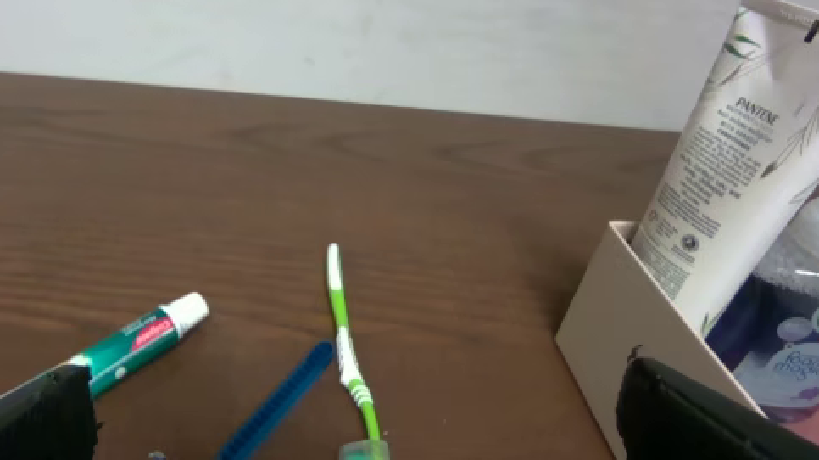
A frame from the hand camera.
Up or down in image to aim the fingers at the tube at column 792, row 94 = Up.
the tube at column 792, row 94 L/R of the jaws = Right.
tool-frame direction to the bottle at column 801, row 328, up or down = Down.
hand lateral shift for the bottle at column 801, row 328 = Right: 22 cm.
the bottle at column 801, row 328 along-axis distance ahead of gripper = 14 cm.
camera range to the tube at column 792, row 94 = 22 cm.
